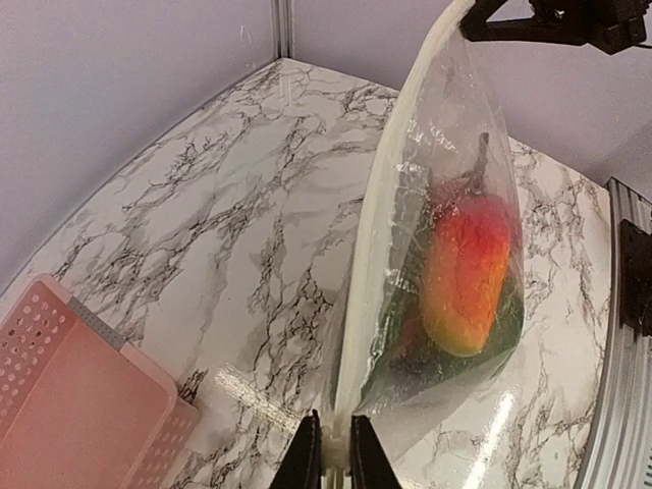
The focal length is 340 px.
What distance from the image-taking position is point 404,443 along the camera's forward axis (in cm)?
25.9

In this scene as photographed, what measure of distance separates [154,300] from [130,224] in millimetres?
124

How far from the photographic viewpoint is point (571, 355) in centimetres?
30.9

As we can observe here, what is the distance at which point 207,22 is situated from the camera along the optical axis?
18.65 inches

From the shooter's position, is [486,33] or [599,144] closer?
[486,33]

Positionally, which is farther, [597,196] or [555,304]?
[597,196]

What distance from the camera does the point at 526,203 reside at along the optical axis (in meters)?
0.43

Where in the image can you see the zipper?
(379, 224)

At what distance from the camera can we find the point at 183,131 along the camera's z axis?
0.50 meters

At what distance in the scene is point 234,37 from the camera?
544 mm

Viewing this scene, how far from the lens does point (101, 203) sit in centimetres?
41.3

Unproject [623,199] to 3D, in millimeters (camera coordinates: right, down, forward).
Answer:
(521, -93, 457)

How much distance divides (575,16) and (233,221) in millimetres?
384

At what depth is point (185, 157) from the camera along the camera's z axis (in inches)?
18.27

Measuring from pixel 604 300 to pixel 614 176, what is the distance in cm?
29.7

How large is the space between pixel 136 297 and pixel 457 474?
371 mm

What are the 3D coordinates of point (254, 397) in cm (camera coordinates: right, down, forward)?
(-7.1, 13.2, 28.7)
